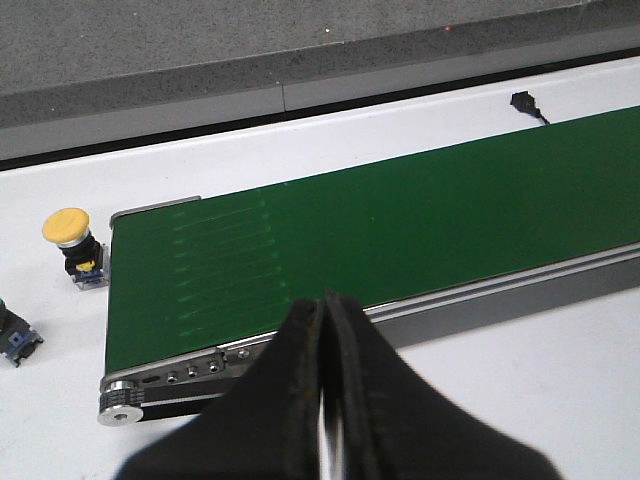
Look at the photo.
- If you push the yellow button at pixel (x=67, y=224) toward the centre of the photo, on which side of it are you, left or right?
A. right
B. left
- B
- To centre the yellow button at pixel (x=67, y=224) in the frame, would a left or right pan of the camera help?
A. left
B. right
- A
